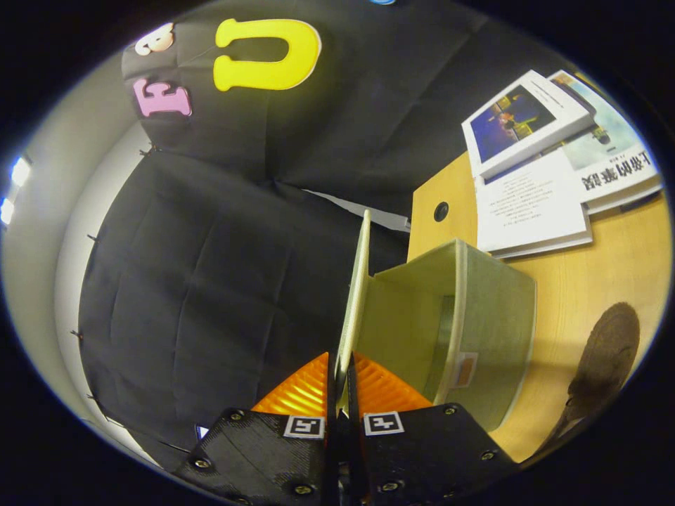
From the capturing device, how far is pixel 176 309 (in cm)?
76.7

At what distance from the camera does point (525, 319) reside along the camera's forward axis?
0.211m

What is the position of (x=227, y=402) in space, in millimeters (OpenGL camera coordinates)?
(-473, -722, -698)

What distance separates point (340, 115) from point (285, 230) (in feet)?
1.892

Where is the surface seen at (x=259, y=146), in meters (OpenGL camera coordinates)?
(-0.304, 0.483, -0.783)

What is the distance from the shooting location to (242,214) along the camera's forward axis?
3.072ft

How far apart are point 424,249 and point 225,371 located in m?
0.906

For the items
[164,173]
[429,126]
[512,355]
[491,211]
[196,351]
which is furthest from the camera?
[164,173]

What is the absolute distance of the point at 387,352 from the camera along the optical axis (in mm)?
337

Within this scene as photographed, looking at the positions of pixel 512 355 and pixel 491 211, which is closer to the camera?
pixel 512 355

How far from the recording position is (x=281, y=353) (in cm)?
82.2

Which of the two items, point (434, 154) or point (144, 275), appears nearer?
point (434, 154)

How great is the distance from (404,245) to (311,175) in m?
0.560

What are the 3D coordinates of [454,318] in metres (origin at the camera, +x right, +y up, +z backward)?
(0.103, -0.065, -0.177)

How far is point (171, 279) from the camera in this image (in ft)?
2.612

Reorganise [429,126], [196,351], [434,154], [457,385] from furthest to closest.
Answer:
1. [196,351]
2. [434,154]
3. [429,126]
4. [457,385]

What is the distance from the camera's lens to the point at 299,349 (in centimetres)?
84.4

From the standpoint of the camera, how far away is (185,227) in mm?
867

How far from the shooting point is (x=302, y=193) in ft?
3.317

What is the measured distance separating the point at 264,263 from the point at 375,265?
19.00 inches

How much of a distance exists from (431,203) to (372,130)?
0.302m

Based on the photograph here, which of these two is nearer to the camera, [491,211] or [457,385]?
[457,385]

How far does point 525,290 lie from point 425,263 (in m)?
0.150
